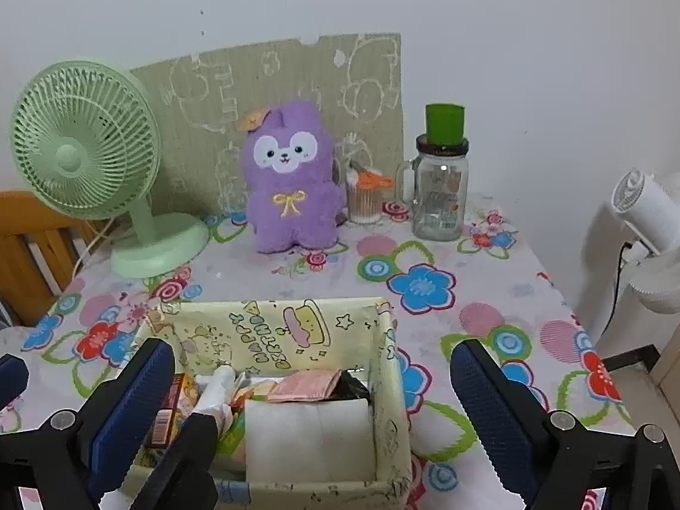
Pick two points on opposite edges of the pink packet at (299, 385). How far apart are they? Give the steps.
True span ≈ 4.3 cm
Opposite edges: (275, 386), (336, 385)
Span in pixels = √((336 − 275)² + (386 − 385)²) = 61 px
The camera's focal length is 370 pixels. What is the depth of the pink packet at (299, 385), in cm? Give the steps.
Depth = focal length × true span / span in pixels = 370 × 4.3 / 61 = 26.1 cm
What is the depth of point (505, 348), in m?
0.324
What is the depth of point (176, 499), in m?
0.070
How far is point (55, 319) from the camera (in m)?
0.430
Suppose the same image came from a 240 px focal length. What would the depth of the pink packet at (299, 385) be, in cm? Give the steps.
Depth = focal length × true span / span in pixels = 240 × 4.3 / 61 = 16.9 cm
